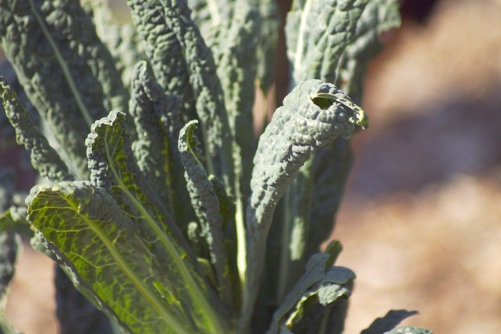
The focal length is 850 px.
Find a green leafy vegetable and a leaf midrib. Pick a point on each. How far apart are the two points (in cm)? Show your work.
Green leafy vegetable: pixel (289, 160), depth ~ 61.0 cm
Leaf midrib: pixel (168, 245), depth ~ 70.1 cm
Gap in the image plane ~ 11.8 cm
Depth gap = 70.1 - 61.0 = 9.1 cm
Distance = sqrt(gap in the image plane**2 + depth gap**2) = sqrt(11.8**2 + 9.1**2) = 14.9 cm
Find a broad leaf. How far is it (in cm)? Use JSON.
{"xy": [104, 255], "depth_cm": 66.1}
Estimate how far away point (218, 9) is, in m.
0.849
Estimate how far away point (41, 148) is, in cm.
69.2
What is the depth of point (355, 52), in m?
0.849
